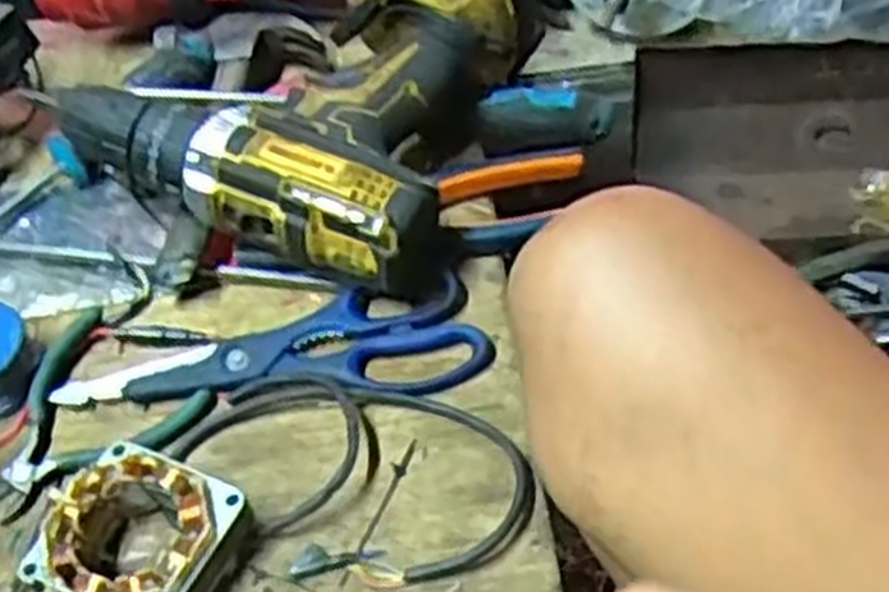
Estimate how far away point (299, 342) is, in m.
0.546
